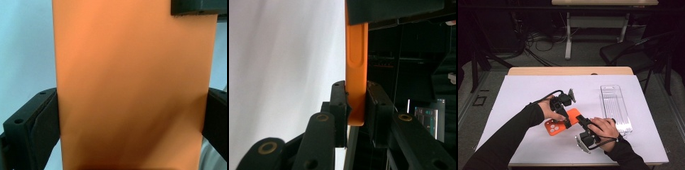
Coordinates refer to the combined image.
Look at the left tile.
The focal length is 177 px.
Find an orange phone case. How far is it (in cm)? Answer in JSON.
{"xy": [130, 81], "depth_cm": 7.9}
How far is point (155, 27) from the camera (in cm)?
7.4
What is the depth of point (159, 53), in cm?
7.6
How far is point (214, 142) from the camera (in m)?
0.079
